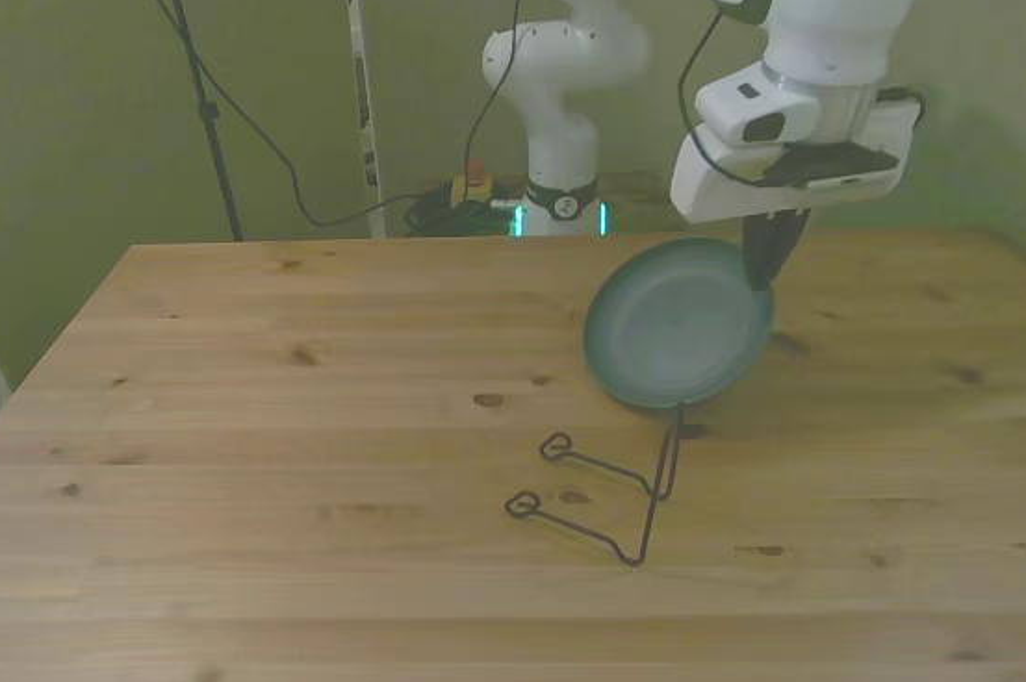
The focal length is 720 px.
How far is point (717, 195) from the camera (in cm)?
58.8
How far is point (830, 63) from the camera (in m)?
0.508
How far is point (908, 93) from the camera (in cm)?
57.4
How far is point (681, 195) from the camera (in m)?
0.595
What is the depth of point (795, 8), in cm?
50.4
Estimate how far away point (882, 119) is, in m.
0.573
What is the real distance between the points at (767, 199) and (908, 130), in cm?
12.0
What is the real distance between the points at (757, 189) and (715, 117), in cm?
8.3
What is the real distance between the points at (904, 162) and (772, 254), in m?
0.127
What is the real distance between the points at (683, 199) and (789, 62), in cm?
12.7
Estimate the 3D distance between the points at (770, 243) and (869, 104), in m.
0.150
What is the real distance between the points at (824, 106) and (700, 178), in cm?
9.9
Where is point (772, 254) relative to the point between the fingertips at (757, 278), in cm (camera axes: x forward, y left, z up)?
-3.0, -0.1, 2.2
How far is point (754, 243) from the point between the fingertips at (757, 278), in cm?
5.2
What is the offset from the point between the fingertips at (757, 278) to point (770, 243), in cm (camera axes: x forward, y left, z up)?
-4.2, 0.6, 3.1
